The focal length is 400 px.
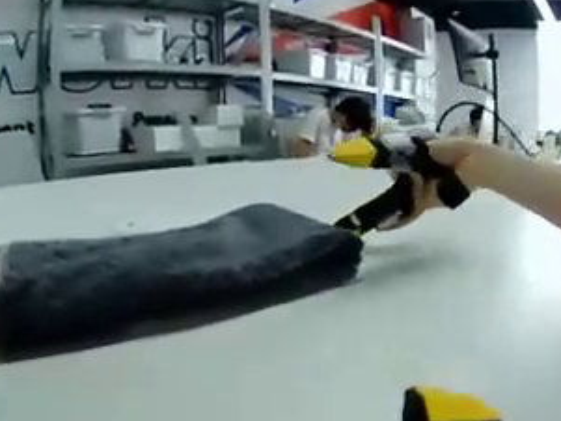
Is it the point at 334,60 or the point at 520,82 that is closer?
the point at 334,60

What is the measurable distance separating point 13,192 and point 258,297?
0.826 meters

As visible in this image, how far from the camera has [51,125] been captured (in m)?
2.110

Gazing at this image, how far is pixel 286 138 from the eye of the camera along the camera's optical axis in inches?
117.53

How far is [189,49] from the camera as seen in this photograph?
3037mm

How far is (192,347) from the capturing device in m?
0.263

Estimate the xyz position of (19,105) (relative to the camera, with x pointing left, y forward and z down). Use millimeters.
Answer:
(1600, 2001, -681)

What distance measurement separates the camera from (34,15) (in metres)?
1.958

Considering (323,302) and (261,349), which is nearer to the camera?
(261,349)

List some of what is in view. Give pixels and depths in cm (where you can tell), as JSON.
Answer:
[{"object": "folded dark grey plush towel", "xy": [164, 274], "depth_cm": 28.7}, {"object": "grey metal shelving rack", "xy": [179, 66]}]

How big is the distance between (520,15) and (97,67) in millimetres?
5995

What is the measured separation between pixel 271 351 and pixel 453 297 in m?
0.202

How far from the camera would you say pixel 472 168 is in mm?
439

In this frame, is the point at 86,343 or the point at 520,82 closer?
the point at 86,343

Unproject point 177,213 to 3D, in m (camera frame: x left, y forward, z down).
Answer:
(0.175, 0.656, 0.005)

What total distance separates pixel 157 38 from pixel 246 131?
1031 mm

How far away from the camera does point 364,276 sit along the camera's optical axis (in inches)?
16.18

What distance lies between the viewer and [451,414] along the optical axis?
3.62 inches
